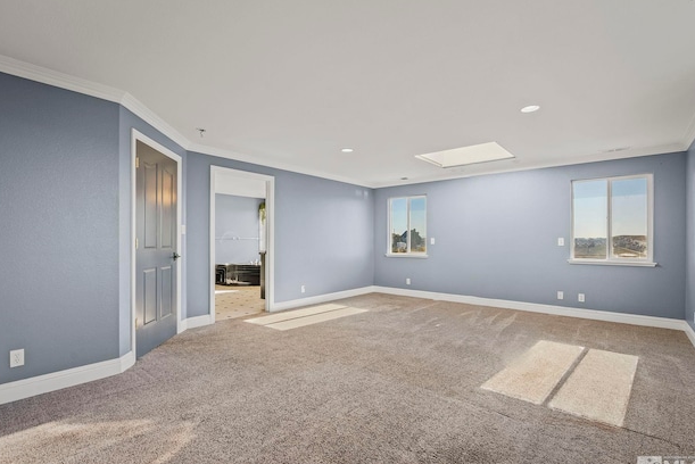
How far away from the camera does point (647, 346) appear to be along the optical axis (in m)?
4.00

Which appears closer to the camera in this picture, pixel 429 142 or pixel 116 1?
pixel 116 1

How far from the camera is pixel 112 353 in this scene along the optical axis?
10.0 feet

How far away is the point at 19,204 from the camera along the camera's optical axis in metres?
2.59

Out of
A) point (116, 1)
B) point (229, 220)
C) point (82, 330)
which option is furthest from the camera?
point (229, 220)

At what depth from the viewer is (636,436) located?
7.09ft

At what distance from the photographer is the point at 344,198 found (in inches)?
284

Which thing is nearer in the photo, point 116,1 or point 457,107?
point 116,1

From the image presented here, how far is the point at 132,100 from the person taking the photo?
10.5 ft

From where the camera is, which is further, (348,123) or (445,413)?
(348,123)

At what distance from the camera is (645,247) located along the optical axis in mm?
5064

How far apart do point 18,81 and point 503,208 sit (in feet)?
20.8

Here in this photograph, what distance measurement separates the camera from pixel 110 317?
120 inches

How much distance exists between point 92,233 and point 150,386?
1.36 m

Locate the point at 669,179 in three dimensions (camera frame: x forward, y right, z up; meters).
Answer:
(4.83, 4.34, 0.71)

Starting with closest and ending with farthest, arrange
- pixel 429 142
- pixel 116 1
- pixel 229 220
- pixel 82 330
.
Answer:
pixel 116 1 → pixel 82 330 → pixel 429 142 → pixel 229 220

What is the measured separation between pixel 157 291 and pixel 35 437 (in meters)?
1.89

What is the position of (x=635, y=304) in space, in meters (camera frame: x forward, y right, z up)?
(5.05, 4.07, -1.02)

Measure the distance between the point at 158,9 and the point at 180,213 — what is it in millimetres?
2901

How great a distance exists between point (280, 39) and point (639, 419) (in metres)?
3.43

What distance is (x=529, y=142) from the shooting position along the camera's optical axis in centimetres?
458

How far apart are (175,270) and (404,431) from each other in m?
3.39

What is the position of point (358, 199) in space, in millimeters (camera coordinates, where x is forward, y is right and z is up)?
(7631, 241, 701)
